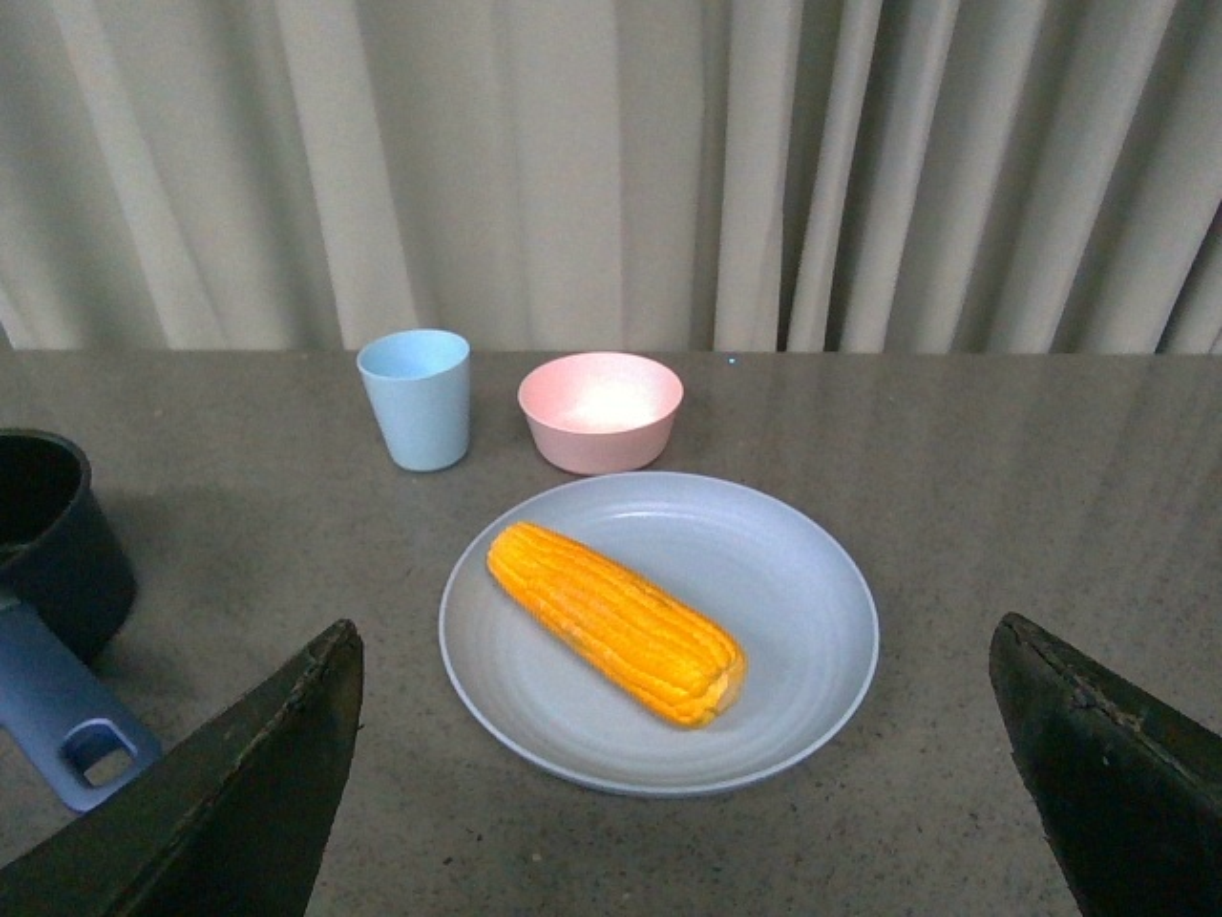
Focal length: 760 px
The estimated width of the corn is 0.048 m.
